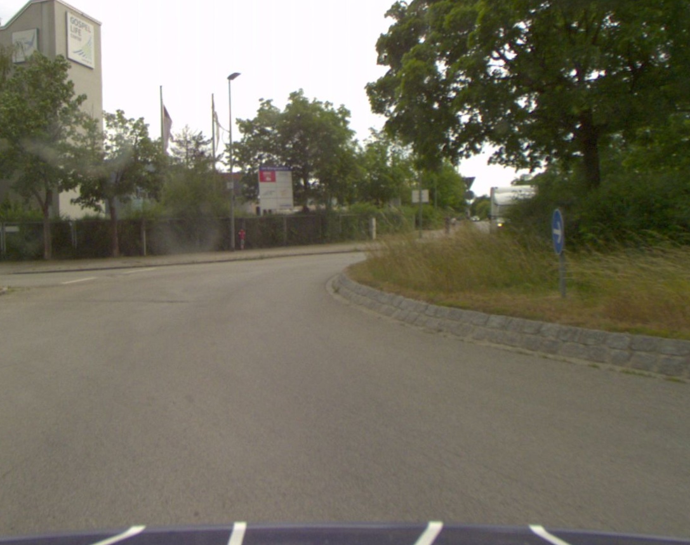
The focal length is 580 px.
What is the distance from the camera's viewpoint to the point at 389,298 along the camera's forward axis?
8870mm

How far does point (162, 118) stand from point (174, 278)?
13.3m

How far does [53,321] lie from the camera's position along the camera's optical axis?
9.49 m

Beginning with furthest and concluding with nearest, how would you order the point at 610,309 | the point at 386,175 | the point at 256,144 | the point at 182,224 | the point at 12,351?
the point at 386,175
the point at 256,144
the point at 182,224
the point at 12,351
the point at 610,309

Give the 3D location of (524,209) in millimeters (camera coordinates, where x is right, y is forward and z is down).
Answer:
(3650, 13302, -1382)

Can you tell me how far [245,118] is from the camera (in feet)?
106

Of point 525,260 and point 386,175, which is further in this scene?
point 386,175

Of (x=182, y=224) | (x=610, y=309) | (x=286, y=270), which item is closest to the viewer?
(x=610, y=309)

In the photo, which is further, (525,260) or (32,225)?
(32,225)

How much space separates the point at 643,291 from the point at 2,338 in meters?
8.41

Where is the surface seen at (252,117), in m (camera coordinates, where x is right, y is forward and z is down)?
(-5.57, 32.43, -8.91)

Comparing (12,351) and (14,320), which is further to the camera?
(14,320)

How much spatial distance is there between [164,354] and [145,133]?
18234 mm

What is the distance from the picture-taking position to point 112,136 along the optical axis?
23303mm

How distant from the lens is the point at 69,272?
63.8 ft

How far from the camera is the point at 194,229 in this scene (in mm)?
26401

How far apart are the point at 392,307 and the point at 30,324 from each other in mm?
6053

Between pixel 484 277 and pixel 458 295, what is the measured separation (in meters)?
1.37

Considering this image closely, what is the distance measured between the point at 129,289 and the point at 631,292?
10982 mm

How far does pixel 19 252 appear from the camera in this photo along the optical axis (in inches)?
893

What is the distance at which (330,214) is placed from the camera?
111 feet

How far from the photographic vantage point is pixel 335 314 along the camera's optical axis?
8.31 metres

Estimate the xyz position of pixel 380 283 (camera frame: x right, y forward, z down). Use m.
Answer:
(0.46, 9.74, 0.16)
